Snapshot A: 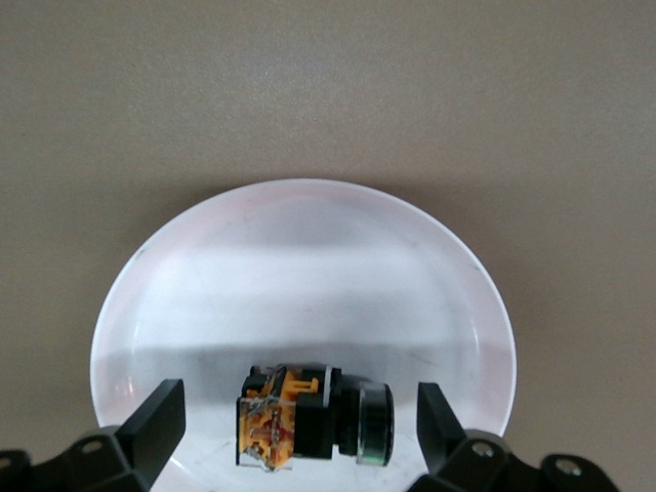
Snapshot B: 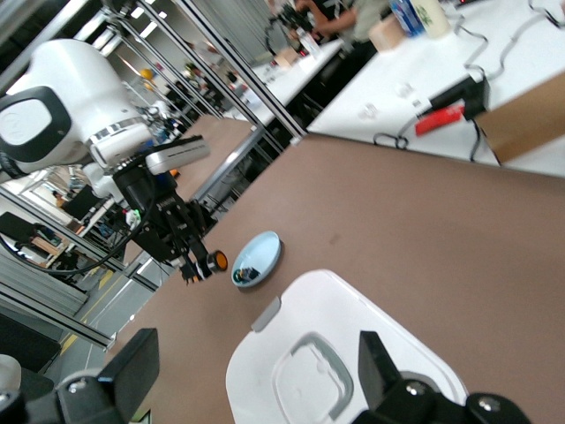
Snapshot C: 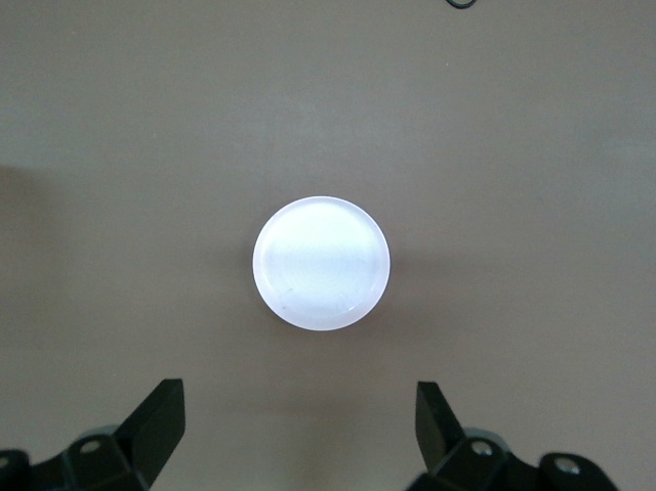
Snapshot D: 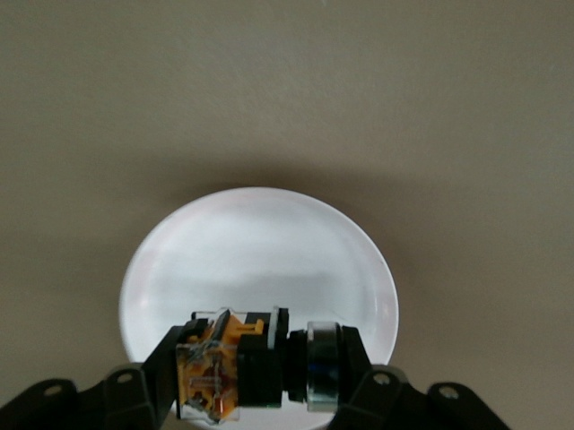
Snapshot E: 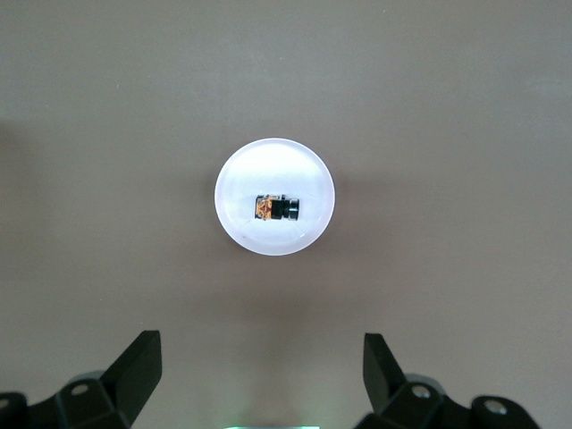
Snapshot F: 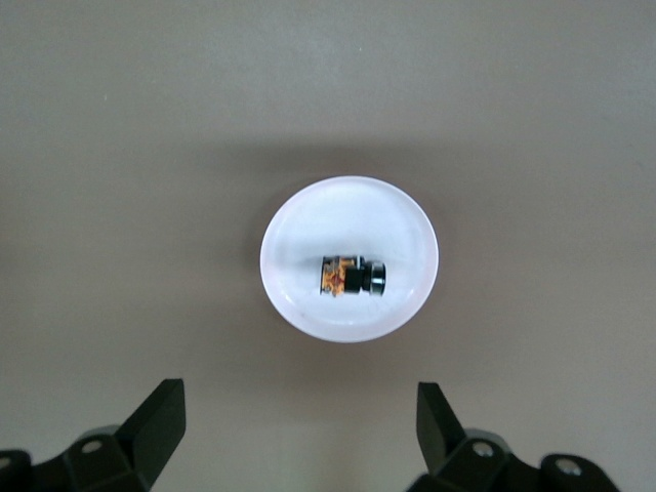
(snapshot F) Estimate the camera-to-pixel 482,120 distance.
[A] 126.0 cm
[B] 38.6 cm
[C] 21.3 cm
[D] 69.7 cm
B
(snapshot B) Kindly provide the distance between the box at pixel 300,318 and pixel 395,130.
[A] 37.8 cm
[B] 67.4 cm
B
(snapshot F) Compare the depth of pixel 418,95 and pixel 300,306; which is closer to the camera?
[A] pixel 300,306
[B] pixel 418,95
B
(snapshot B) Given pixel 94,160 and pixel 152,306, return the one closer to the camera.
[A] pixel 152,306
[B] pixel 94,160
B
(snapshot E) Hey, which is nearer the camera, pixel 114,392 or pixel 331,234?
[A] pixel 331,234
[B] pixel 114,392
B
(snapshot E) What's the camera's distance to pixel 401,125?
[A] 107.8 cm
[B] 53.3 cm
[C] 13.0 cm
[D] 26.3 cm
B
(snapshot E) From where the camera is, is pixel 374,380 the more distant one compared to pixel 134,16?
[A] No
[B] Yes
A
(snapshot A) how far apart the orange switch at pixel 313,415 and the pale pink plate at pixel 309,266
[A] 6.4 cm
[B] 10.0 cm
A
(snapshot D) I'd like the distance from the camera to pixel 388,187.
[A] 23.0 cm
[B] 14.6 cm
A
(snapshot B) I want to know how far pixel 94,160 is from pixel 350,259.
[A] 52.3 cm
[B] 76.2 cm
A
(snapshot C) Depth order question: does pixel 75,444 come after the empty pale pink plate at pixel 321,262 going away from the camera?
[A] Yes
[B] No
B
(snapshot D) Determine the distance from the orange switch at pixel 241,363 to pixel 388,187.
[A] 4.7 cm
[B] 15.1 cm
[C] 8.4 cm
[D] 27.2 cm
B
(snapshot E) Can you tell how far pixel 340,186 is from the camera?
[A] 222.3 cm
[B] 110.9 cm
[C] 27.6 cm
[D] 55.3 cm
D
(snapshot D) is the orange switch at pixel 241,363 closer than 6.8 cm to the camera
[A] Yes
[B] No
B
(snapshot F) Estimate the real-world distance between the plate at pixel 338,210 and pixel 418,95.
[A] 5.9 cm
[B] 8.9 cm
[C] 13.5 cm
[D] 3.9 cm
C
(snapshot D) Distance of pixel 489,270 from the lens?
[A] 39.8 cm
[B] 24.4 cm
B
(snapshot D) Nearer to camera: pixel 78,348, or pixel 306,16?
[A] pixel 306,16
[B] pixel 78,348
A
